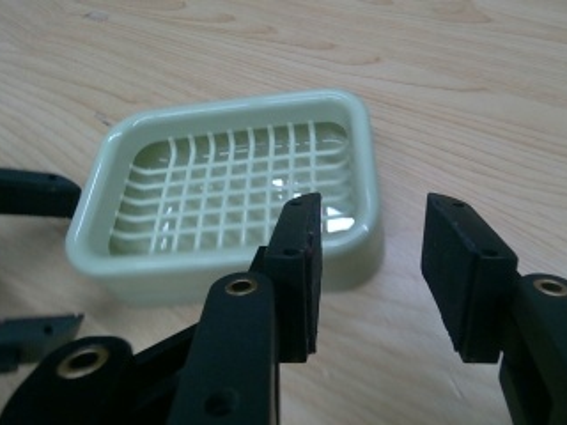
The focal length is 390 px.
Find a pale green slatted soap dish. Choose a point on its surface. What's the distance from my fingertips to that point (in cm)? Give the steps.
Where the fingertips would meet: at (371, 234), depth ≈ 11.2 cm
Pale green slatted soap dish: at (202, 165), depth ≈ 18.5 cm
Forward = object depth - fingertip depth = 18.5 - 11.2 = 7.3 cm
Right of the fingertips ≈ -7.5 cm
Down from the fingertips ≈ -2.9 cm
Distance = √(forward² + right² + down²) = √(7.3² + (-7.5)² + (-2.9)²) = 10.9 cm
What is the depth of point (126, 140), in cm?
17.5
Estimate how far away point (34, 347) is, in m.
0.129
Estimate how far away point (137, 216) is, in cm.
17.0
